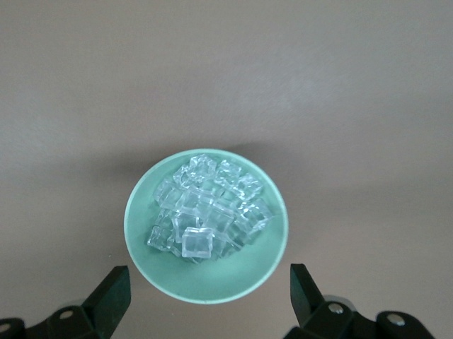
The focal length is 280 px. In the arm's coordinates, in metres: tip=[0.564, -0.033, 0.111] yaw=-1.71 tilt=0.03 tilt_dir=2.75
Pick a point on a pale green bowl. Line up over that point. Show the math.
Pale green bowl: at (222, 280)
Where the gripper would land: (216, 222)
Error right in the image ≈ 0.006 m
Error up in the image ≈ -0.054 m
Image right, in the arm's axes = (cos(yaw), sin(yaw)) = (cos(-1.71), sin(-1.71)) = (-0.139, -0.990)
Image up, in the arm's axes = (-sin(yaw), cos(yaw)) = (0.990, -0.139)
Move = error right × image right + error up × image up = 0.006 × (-0.139, -0.990) + (-0.054) × (0.990, -0.139) = (-0.054, 0.002) m
Goal = tip + move = (0.564, -0.033) + (-0.054, 0.002) = (0.510, -0.031) m
Length of the move = √((-0.054)² + 0.002²) = 0.054 m
Already lined up (within 0.02 m)? 0.054 ≥ 0.02, so no
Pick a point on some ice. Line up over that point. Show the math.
Ice: at (197, 239)
Where the gripper would land: (216, 222)
Error right in the image ≈ -0.018 m
Error up in the image ≈ -0.016 m
Image right, in the arm's axes = (cos(yaw), sin(yaw)) = (cos(-1.71), sin(-1.71)) = (-0.139, -0.990)
Image up, in the arm's axes = (-sin(yaw), cos(yaw)) = (0.990, -0.139)
Move = error right × image right + error up × image up = -0.018 × (-0.139, -0.990) + (-0.016) × (0.990, -0.139) = (-0.013, 0.020) m
Goal = tip + move = (0.564, -0.033) + (-0.013, 0.020) = (0.551, -0.013) m
Length of the move = √((-0.013)² + 0.020²) = 0.024 m
Already lined up (within 0.02 m)? 0.024 ≥ 0.02, so no
